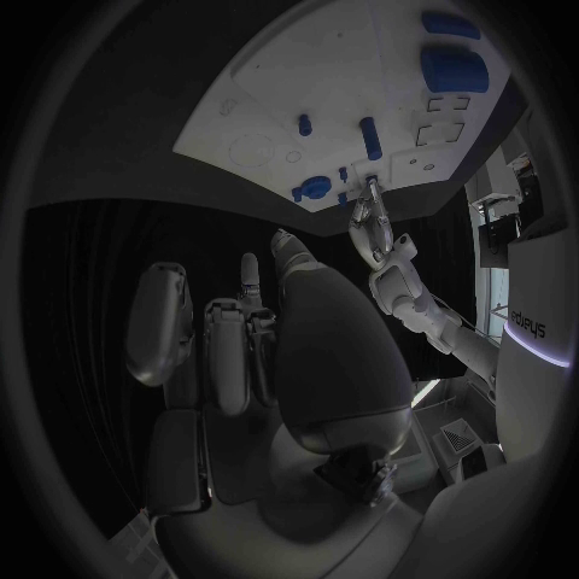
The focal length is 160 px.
Give me the depth of the blue knob at (x=311, y=188).
(a) 24 in
(b) 11 in
(c) 52 in
(d) 111 in
b
Give me the depth of pixel (x=221, y=123).
(a) 20 in
(b) 10 in
(c) 5 in
(d) 40 in
c
Give me the depth of the board at (x=253, y=109).
(a) 5 in
(b) 2 in
(c) 1 in
a
Give me the depth of pixel (x=174, y=169).
(a) 1 in
(b) 4 in
(c) 2 in
(d) 7 in
d
Give me the depth of pixel (x=409, y=181).
(a) 11 in
(b) 38 in
(c) 73 in
(d) 20 in
a
Give me the depth of pixel (x=249, y=182).
(a) 21 in
(b) 10 in
b
Quick one: depth of pixel (x=423, y=372)?
(a) 19 in
(b) 37 in
b
What is the distance between the camera and pixel (x=247, y=162)?
(a) 16 in
(b) 58 in
(c) 8 in
(d) 30 in
c
